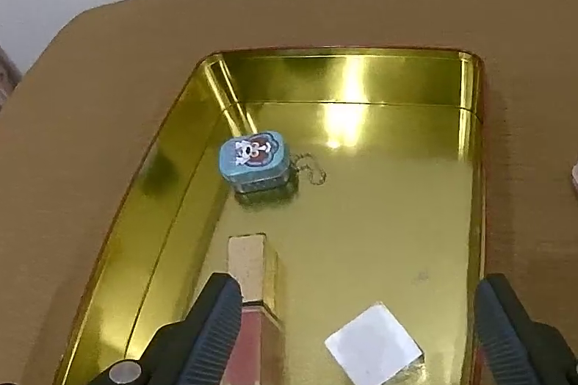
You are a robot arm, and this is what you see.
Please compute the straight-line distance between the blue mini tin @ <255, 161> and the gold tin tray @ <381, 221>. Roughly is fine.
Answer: 3 inches
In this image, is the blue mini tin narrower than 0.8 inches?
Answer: no
